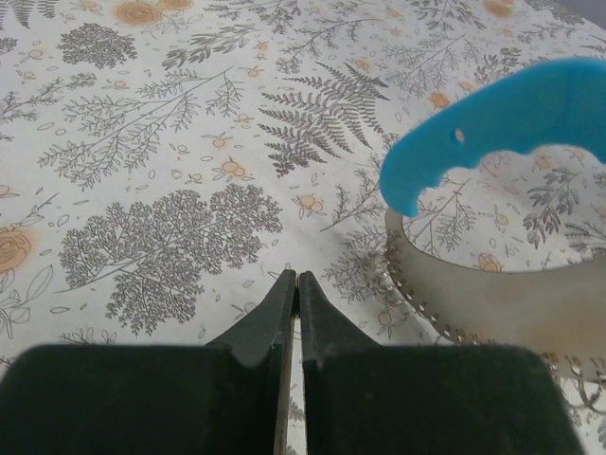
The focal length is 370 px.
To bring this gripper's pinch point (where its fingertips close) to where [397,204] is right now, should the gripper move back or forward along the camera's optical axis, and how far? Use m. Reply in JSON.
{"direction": "forward", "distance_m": 0.038}

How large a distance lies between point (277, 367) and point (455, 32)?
467mm

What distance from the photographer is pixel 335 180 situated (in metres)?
0.269

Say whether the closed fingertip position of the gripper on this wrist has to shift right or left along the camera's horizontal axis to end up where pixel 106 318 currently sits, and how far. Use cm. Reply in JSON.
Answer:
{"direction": "left", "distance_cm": 10.1}

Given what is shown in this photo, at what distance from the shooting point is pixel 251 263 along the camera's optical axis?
224 millimetres

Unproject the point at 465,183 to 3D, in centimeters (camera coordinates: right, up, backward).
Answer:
(12.7, 3.9, -29.1)

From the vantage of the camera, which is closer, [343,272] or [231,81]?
[343,272]

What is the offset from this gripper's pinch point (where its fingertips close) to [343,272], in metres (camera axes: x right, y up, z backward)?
(0.028, -0.006, -0.082)

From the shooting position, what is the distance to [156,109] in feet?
0.908

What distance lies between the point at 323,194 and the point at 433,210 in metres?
0.082

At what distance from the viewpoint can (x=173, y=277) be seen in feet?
0.693

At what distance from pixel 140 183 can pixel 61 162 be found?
0.054m

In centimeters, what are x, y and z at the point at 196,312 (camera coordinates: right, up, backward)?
(-6.0, -4.4, -20.3)

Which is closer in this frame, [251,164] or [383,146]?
[251,164]

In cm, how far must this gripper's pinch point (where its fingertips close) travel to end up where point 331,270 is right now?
8.4

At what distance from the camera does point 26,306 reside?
7.46 inches

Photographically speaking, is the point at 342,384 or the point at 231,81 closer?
the point at 342,384

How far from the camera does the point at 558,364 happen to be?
155 millimetres

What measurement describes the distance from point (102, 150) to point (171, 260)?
0.099m

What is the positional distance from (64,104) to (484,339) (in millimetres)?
313

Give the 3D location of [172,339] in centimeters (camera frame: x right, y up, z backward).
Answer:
(-7.0, -5.6, -19.3)

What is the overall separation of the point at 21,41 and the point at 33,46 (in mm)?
11

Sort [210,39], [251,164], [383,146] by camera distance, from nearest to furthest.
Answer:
[251,164], [383,146], [210,39]

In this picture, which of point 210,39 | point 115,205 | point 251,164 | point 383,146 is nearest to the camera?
point 115,205

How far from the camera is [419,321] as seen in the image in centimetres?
22.2

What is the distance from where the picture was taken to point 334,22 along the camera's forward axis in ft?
1.258

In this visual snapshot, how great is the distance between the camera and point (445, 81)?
360 millimetres
